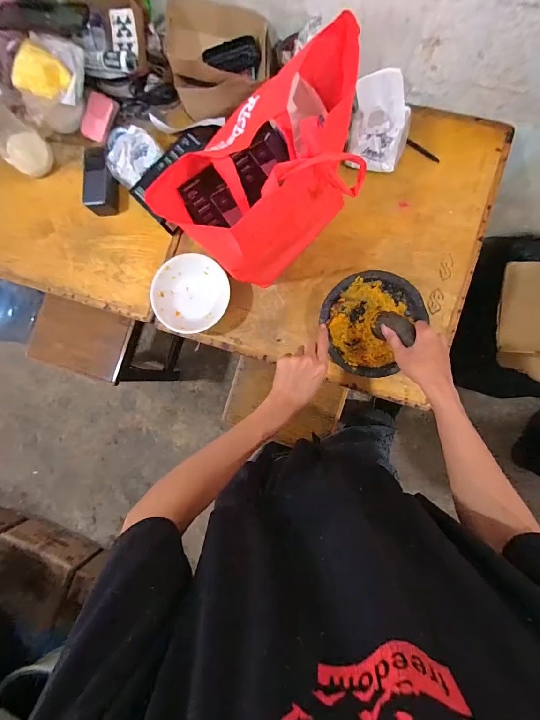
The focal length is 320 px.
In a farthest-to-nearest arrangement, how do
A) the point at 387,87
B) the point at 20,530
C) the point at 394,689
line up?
the point at 20,530 > the point at 387,87 > the point at 394,689

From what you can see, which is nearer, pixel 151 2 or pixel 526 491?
pixel 151 2

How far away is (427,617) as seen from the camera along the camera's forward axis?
39.54 inches

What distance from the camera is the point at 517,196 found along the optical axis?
763 mm

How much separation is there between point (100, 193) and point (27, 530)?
53.00 inches

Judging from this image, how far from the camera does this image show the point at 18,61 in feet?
1.950

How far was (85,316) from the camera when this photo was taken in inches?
37.31

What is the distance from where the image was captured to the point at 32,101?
0.623m

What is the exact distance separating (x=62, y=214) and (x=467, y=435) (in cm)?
89.7

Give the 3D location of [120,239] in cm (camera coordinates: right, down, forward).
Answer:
(-32.2, -25.9, 69.7)

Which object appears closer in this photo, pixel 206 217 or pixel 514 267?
pixel 206 217

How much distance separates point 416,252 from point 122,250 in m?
0.612

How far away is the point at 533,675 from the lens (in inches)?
35.24

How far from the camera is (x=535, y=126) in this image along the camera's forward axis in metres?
0.612

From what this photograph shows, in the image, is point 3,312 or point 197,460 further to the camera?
point 3,312

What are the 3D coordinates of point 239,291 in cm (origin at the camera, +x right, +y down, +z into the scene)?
(-6.1, -13.7, 64.7)

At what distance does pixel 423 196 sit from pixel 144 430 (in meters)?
1.307

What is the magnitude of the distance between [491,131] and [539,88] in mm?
83

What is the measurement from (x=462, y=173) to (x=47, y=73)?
0.814 meters

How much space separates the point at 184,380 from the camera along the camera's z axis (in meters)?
1.393

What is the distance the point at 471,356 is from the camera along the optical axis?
1.208m

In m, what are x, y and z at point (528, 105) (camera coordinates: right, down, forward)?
(0.466, -0.459, 0.584)

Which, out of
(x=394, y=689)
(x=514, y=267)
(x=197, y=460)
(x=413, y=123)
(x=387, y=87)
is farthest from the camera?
(x=514, y=267)
